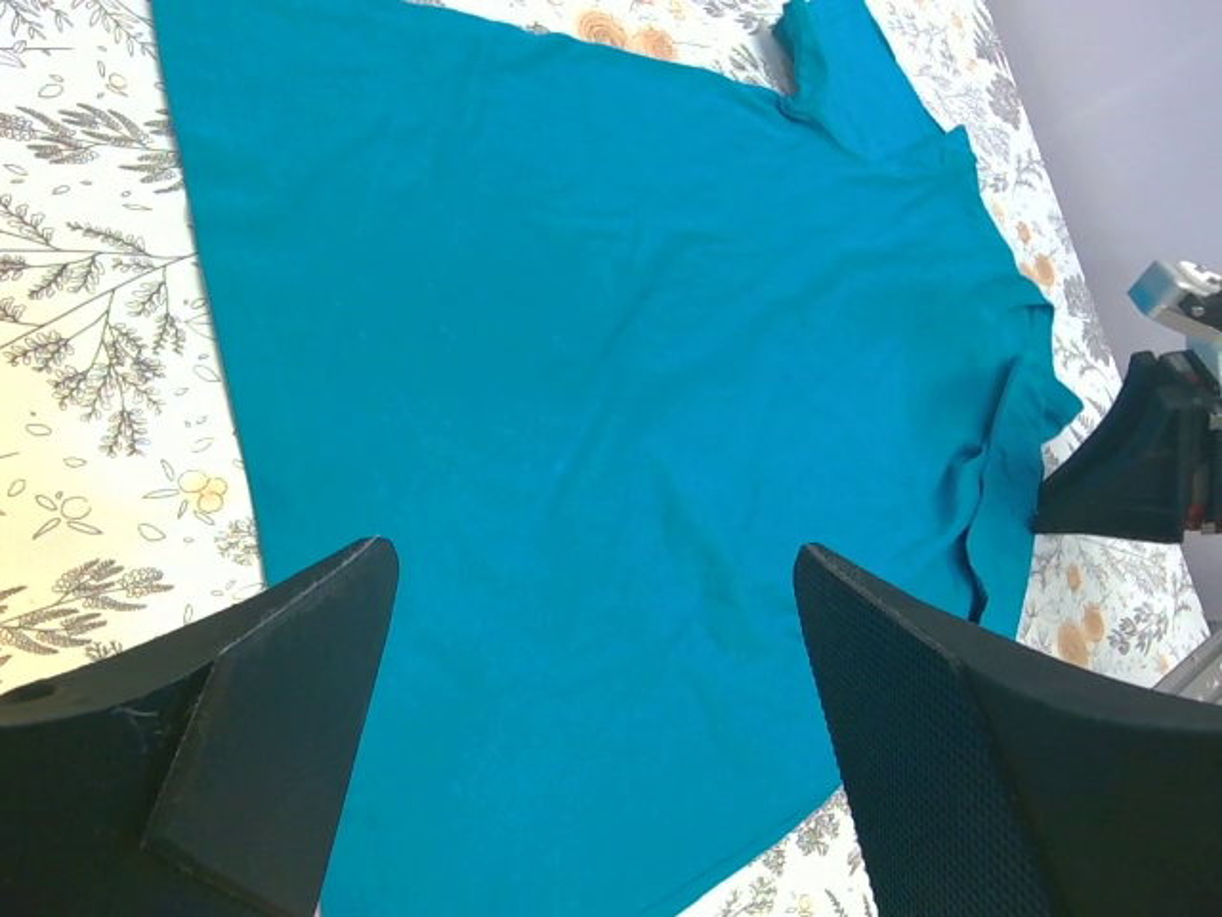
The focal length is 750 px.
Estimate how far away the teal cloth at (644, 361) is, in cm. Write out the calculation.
Real size ≈ 43.9 cm
Endpoints: (584, 46), (740, 865)
Apparent size = √((740 - 584)² + (865 - 46)²) = 834 px
Distance = focal length × real size / apparent size = 750 × 43.9 / 834 = 39.5 cm
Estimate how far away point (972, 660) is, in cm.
8.5
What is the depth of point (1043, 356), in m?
0.60
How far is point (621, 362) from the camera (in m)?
0.39
